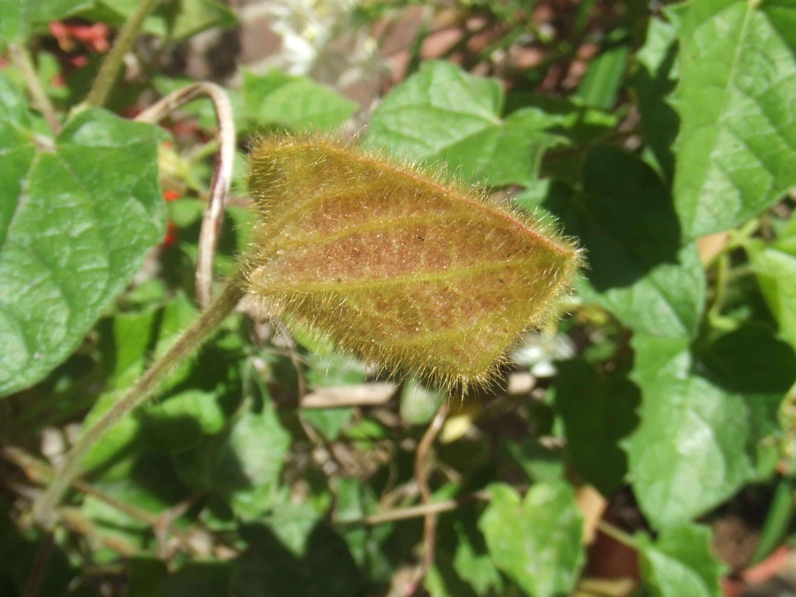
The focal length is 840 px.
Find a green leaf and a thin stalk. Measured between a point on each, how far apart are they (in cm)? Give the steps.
Green leaf: at (462, 126), depth: about 14.4 cm
Thin stalk: at (136, 397), depth: about 11.7 cm
Difference in the image plane: about 6.4 cm
Depth difference = 14.4 - 11.7 = 2.7 cm
Total distance = sqrt(difference in the image plane^2 + depth difference^2) = sqrt(6.4^2 + 2.7^2) = 6.9 cm
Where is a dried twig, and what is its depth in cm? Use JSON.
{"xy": [218, 172], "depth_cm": 11.7}
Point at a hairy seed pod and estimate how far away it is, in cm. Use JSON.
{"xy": [399, 259], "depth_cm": 9.3}
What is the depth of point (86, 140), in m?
0.120
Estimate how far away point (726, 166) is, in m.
0.122
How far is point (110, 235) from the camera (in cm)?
11.1
